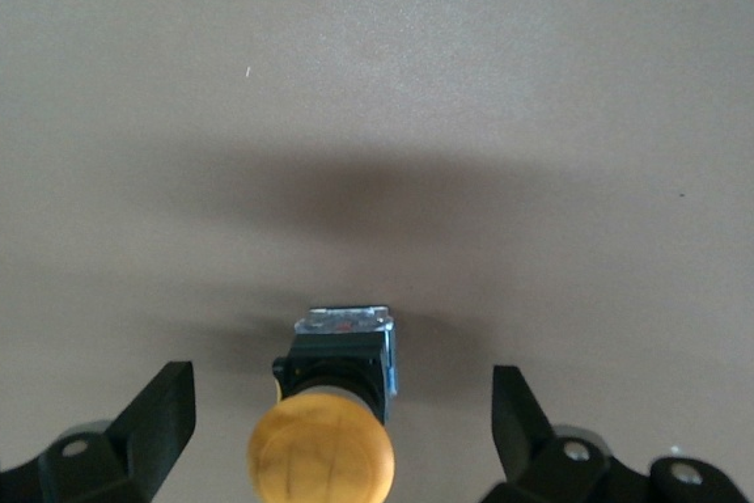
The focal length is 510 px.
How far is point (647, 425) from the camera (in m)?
0.207
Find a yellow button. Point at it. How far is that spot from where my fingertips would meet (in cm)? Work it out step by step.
Where the fingertips would meet: at (348, 377), depth ≈ 16.4 cm
Yellow button: at (318, 449), depth ≈ 12.6 cm
Ahead = object depth - fingertip depth = 12.6 - 16.4 = -3.8 cm
Right of the fingertips ≈ -0.5 cm
Down from the fingertips ≈ 0.5 cm
Distance = sqrt(ahead^2 + right^2 + down^2) = sqrt((-3.8)^2 + (-0.5)^2 + 0.5^2) = 3.9 cm
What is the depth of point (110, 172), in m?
0.200
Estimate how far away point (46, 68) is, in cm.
19.5
